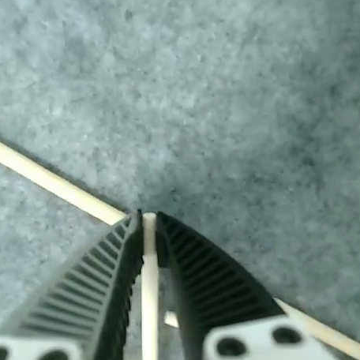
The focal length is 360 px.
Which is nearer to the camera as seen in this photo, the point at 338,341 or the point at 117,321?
the point at 117,321

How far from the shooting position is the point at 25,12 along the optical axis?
118 millimetres

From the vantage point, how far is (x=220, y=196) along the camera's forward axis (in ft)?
0.425

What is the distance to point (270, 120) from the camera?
0.124 meters

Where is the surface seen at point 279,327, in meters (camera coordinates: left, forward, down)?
(-0.022, 0.079, 0.032)

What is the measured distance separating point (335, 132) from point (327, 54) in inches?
1.05

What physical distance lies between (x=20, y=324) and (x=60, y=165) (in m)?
0.059

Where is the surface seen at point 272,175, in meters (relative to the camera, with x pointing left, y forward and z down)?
(-0.033, 0.128, -0.002)

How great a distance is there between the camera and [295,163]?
0.416 feet

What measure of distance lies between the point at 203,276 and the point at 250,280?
1.3cm

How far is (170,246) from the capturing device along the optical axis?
4.44 inches

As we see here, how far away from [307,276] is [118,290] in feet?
0.248

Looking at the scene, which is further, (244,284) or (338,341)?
(338,341)

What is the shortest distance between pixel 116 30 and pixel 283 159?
7.2cm

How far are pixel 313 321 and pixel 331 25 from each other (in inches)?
4.22

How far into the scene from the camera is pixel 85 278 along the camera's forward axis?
0.096 metres

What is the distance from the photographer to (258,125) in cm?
12.4

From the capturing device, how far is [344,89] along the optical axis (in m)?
0.122

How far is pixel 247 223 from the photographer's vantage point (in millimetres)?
131

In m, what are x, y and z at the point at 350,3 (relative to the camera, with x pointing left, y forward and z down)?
(-0.056, 0.117, -0.058)
